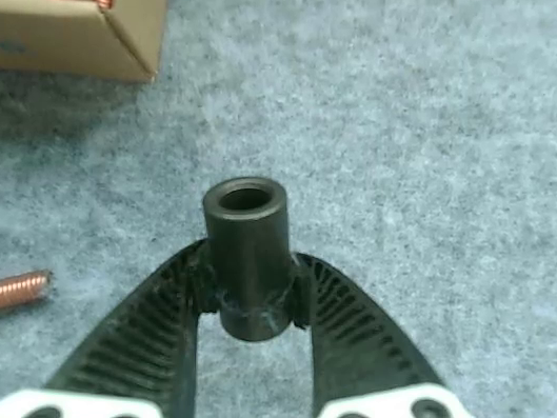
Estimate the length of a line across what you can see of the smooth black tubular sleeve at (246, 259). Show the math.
True size ≈ 1.8 cm
Edges: (210, 263), (291, 255)
Apparent size = √((291 - 210)² + (263 - 255)²) = 81 px
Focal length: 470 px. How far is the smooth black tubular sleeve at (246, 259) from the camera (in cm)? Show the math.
Depth = focal length × true size / apparent size = 470 × 1.8 / 81 = 10.4 cm
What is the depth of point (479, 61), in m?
0.175
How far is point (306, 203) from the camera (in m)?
0.166
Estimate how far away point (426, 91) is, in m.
0.173
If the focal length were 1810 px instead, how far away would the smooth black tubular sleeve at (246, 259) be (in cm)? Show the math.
Depth = focal length × true size / apparent size = 1810 × 1.8 / 81 = 40.2 cm
